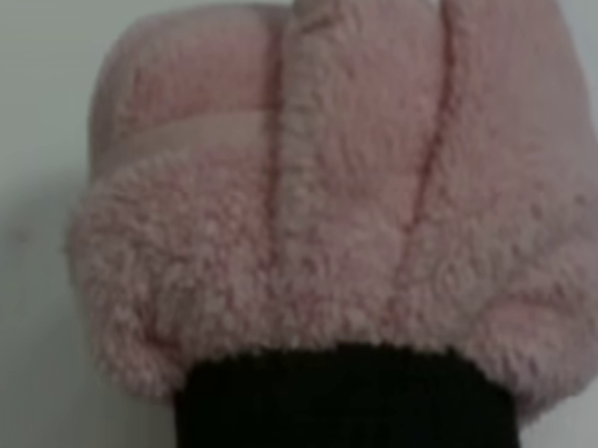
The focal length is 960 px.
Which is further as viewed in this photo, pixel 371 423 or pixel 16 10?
pixel 16 10

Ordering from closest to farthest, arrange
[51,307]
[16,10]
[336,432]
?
[336,432], [51,307], [16,10]

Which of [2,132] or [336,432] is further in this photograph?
[2,132]

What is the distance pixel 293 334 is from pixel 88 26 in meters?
0.151

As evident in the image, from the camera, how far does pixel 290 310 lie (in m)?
0.147

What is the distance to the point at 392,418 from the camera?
0.468 feet

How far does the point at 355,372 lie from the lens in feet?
0.477

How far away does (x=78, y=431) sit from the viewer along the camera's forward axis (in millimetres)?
207

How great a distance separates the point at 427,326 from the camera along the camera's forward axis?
0.148 m

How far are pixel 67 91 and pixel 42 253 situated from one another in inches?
1.93

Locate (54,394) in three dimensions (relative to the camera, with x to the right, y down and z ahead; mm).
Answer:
(-52, 36, 211)

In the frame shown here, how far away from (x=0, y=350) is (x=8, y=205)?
0.123ft

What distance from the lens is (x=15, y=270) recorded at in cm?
22.5

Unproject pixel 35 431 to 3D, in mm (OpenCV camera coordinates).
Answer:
(-55, 43, 207)

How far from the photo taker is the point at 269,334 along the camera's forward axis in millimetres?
148

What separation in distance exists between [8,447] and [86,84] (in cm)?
9.8

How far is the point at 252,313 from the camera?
14.9 centimetres

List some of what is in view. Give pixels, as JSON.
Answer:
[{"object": "glove", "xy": [342, 199]}]
